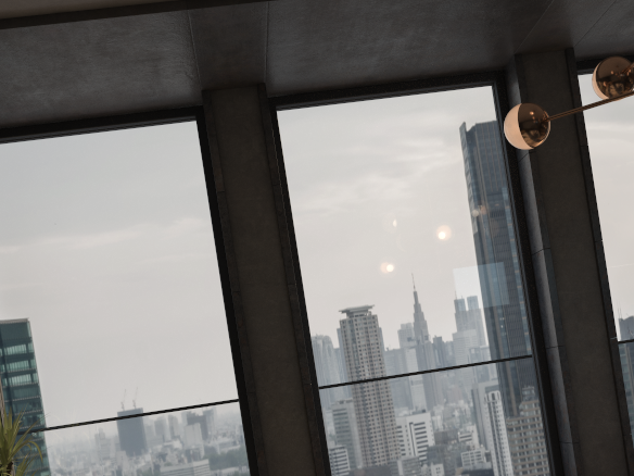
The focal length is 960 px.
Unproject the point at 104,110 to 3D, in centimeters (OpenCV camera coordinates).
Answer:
(-127, -74, 600)

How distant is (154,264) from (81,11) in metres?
1.76

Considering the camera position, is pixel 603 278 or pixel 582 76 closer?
pixel 603 278

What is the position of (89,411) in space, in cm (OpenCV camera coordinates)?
(-139, 105, 583)

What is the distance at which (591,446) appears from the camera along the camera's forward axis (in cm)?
572

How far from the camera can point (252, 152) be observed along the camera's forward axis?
589 centimetres

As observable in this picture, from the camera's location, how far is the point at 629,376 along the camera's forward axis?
6080 mm

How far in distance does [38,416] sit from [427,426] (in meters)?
2.39

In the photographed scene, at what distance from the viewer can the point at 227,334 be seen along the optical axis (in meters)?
5.96

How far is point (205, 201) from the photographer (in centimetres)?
609

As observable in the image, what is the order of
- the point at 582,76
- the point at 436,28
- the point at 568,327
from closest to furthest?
the point at 436,28 → the point at 568,327 → the point at 582,76

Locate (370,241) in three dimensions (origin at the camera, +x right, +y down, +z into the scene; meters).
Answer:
(0.34, 0.03, 6.12)

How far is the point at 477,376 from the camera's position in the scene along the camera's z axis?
19.7 feet

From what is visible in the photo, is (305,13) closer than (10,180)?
Yes

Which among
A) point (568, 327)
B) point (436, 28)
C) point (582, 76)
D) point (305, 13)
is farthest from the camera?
point (582, 76)

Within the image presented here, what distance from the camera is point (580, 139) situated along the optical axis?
6.01 metres

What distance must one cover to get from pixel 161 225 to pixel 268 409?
134 cm

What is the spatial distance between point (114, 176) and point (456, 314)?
229 cm

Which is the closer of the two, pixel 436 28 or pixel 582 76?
pixel 436 28

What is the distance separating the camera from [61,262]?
5970mm

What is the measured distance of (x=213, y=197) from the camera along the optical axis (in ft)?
19.9

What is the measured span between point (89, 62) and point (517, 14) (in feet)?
7.52

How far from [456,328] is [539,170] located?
1.09 metres
